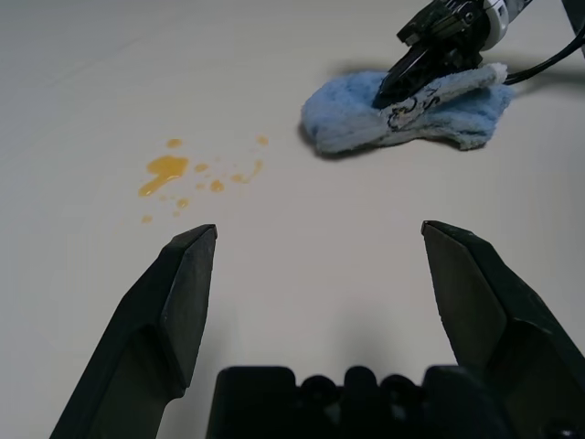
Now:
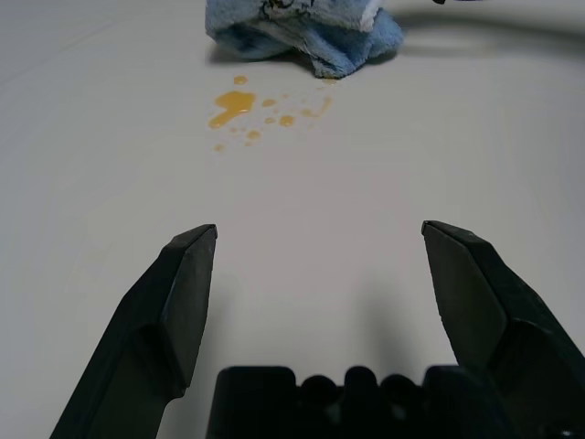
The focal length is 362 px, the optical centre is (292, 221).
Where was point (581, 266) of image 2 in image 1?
hidden
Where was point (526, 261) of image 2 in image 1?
hidden
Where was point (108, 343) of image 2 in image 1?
on the gripper
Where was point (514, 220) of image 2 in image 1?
hidden
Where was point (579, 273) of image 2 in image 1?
hidden
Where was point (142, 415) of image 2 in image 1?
on the gripper
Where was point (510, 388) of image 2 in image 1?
on the gripper
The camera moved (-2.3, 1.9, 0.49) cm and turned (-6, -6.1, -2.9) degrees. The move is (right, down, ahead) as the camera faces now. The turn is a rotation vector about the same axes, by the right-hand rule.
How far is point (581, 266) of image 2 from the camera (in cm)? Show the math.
In image 1: hidden, so can't triangulate
Depth ≈ 18.5 cm
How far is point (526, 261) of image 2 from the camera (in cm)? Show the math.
In image 1: hidden, so can't triangulate
Depth ≈ 19.1 cm
